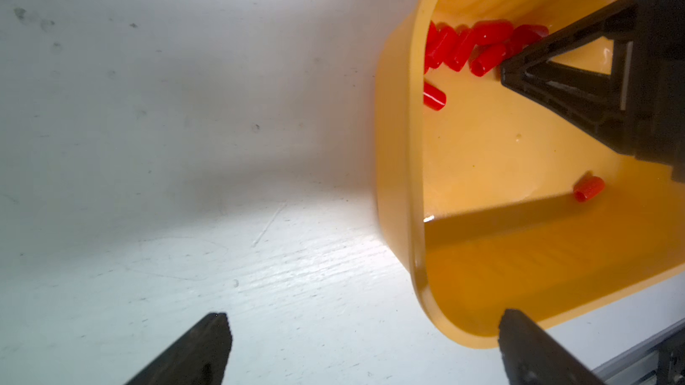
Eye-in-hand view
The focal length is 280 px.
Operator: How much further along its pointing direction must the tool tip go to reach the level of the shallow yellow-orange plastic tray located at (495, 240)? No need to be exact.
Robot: 0.09 m along the approach axis.
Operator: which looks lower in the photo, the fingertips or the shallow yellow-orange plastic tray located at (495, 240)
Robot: The fingertips are lower in the photo.
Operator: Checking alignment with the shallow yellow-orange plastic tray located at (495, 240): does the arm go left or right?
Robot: The shallow yellow-orange plastic tray located at (495, 240)? right.
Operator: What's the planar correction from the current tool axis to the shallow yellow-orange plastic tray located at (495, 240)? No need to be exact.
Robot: Shift 0.09 m right and 0.05 m down.
